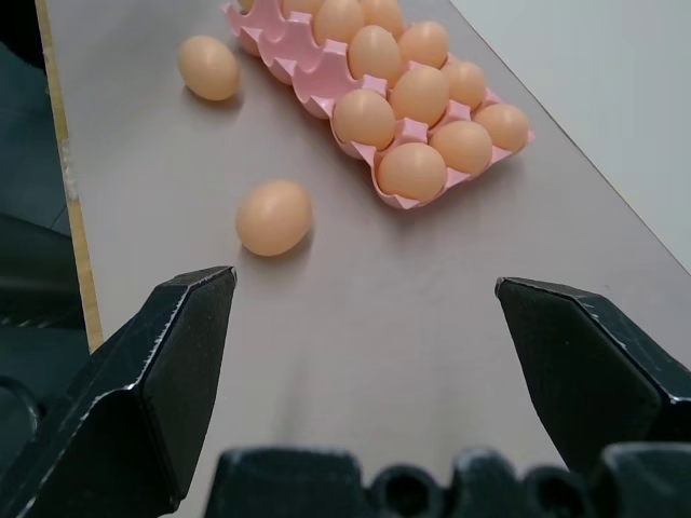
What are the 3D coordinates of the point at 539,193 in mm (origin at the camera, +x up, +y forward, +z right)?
(48, 316, 148)

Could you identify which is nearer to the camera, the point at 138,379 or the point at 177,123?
the point at 138,379

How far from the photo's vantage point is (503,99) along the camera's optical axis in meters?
0.381

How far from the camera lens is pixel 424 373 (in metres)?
0.222

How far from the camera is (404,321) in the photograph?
23.8 cm

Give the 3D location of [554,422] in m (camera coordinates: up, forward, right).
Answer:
(-0.031, 0.081, 0.041)

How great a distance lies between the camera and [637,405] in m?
0.061

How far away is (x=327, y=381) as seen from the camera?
0.212 meters

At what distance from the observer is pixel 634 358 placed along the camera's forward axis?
2.43 inches

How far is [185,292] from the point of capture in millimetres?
72

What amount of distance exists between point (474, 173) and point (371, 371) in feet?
0.484

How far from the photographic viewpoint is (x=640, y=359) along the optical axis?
2.42 inches

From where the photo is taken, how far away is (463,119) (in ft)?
0.987

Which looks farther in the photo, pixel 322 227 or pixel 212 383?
pixel 322 227

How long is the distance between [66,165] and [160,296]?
9.75 inches

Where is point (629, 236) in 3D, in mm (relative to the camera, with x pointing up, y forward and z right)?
(15, 306, 210)

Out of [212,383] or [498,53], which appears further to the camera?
[498,53]

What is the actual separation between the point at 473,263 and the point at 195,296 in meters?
0.221

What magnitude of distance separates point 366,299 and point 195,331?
0.173 metres

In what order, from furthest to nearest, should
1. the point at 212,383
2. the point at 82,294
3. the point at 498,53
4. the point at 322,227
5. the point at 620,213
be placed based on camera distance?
the point at 498,53 → the point at 620,213 → the point at 322,227 → the point at 82,294 → the point at 212,383

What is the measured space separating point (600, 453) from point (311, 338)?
16.7cm

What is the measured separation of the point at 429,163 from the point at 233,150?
0.130 meters

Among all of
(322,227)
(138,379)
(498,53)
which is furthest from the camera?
(498,53)
